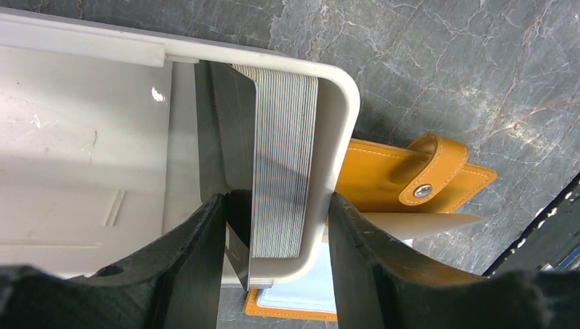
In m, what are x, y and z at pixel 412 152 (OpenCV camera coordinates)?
(0.060, -0.006, 0.172)

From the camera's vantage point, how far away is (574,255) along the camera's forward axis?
30.3 centimetres

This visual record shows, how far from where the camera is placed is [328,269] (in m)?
0.233

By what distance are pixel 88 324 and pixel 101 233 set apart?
0.408ft

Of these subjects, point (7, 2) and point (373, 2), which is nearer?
point (7, 2)

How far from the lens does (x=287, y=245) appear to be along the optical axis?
0.155 meters

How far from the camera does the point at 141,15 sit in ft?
0.495

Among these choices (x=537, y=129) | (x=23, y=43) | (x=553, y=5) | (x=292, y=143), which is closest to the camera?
(x=23, y=43)

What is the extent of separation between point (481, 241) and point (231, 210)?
0.216 meters

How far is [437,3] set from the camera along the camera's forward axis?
0.179m

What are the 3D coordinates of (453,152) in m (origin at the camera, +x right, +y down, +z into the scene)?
(0.078, -0.006, 0.166)

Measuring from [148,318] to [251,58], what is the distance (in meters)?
0.080

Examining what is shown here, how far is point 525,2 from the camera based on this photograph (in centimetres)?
18.9

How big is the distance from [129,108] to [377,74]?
0.130 meters

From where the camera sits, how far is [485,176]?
197 millimetres

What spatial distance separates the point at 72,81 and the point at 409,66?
17.1 centimetres

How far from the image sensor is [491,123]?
22.2 centimetres

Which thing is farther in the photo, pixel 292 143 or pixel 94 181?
pixel 94 181

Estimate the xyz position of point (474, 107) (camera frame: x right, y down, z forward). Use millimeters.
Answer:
(113, -35, 214)

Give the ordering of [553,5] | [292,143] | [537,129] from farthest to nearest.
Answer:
[537,129] > [553,5] > [292,143]

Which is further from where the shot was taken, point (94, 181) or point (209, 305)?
point (94, 181)

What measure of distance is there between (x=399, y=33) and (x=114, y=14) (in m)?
0.139

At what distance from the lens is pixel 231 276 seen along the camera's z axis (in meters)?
0.154
